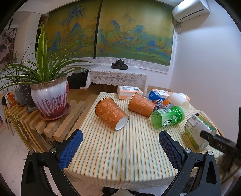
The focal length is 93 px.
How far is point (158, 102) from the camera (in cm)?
34.6
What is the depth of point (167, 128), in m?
0.28
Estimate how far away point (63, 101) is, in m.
0.29
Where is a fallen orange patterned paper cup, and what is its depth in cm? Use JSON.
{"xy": [111, 115], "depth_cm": 24.3}
